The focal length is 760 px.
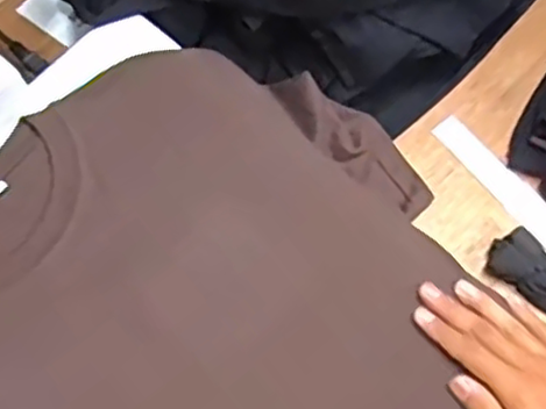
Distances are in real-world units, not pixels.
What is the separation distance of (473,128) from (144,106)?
31.7cm

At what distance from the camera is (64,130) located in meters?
0.626

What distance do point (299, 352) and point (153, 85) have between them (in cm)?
24.6

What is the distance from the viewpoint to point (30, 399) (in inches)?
21.18

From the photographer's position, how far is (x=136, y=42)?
2.228ft

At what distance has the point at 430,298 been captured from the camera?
0.563 metres

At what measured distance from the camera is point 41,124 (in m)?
0.633

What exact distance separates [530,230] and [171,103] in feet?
1.136

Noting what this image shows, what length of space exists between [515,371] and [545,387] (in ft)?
0.076

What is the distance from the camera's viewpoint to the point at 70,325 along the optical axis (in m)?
0.563

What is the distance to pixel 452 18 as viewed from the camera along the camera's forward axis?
680 millimetres

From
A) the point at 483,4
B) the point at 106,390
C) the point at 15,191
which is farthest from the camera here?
the point at 483,4

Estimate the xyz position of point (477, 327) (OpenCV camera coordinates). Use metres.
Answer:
(0.151, 0.090, 0.548)

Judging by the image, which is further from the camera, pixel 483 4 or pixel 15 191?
pixel 483 4

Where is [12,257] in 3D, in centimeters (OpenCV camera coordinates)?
(-19.4, 4.0, 58.3)

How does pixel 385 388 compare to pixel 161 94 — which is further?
pixel 161 94

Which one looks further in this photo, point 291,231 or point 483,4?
point 483,4

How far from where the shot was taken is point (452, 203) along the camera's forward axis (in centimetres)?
71.7

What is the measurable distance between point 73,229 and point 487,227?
0.370 metres

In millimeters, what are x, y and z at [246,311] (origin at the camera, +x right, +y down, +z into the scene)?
(-20, 82, 580)

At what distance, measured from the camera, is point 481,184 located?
2.350 feet

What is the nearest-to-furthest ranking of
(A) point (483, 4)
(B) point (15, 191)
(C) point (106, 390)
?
1. (C) point (106, 390)
2. (B) point (15, 191)
3. (A) point (483, 4)

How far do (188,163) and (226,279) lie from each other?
0.317ft
